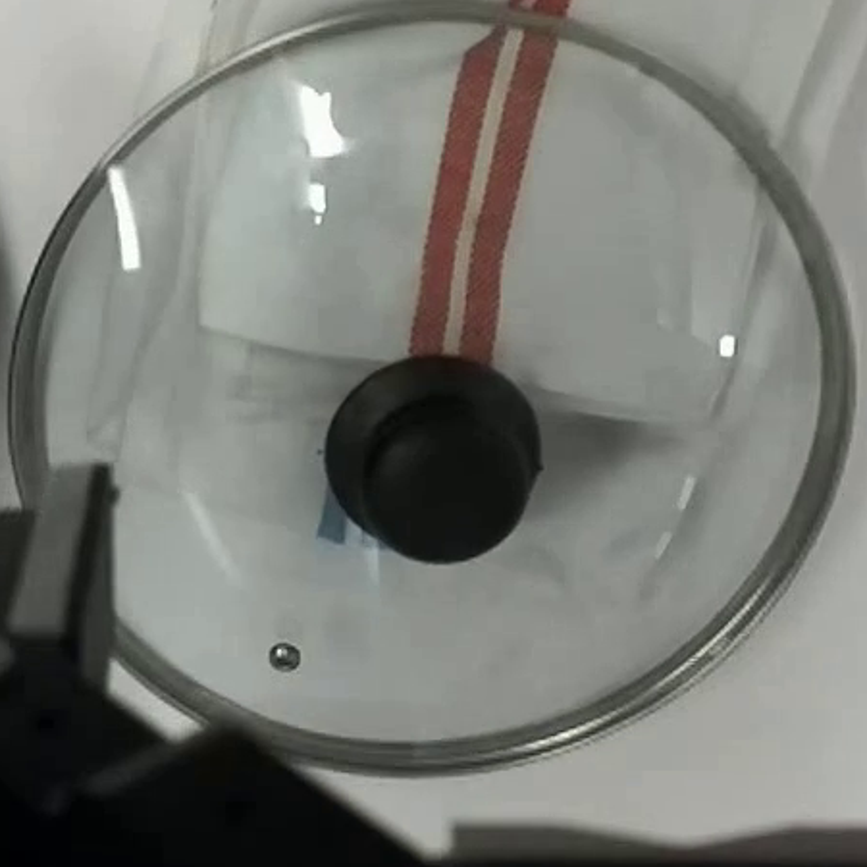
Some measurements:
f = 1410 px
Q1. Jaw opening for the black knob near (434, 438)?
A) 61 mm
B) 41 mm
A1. A) 61 mm

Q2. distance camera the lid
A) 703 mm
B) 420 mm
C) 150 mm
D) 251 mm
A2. B) 420 mm

